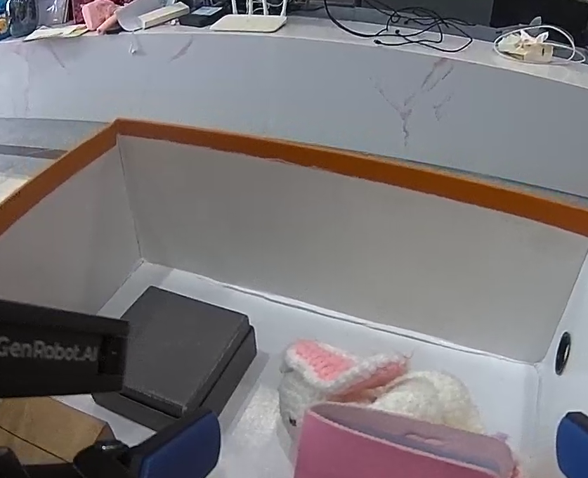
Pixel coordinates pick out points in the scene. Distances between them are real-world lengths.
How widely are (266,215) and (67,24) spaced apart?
1.68 metres

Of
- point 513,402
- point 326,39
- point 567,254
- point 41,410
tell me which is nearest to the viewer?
point 41,410

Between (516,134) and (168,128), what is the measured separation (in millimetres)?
1133

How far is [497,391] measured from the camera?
27.8 centimetres

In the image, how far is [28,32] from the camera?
1.61 metres

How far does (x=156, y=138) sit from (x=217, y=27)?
1.19 m

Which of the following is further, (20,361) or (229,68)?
(229,68)

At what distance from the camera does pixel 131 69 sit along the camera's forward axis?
148.6 centimetres

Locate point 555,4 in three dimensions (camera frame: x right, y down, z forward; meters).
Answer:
(0.703, -0.691, 1.257)

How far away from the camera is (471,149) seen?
1.29m

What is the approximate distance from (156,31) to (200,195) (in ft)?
4.20

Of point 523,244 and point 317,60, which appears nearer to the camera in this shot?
point 523,244

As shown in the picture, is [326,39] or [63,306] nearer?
[63,306]

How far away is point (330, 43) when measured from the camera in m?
1.26

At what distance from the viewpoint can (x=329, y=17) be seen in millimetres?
1418

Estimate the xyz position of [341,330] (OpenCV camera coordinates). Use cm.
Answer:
(2.9, 5.6, 32.1)

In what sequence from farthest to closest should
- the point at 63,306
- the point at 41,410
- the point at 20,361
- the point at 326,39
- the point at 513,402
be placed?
the point at 326,39, the point at 63,306, the point at 513,402, the point at 41,410, the point at 20,361

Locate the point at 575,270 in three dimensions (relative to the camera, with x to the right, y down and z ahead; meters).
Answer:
(0.144, 0.015, 0.244)

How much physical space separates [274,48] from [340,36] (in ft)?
0.57

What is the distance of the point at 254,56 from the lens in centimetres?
134.7

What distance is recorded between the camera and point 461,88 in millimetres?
1216

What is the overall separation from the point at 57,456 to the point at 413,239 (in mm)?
205

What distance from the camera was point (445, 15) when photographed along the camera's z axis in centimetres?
140.8
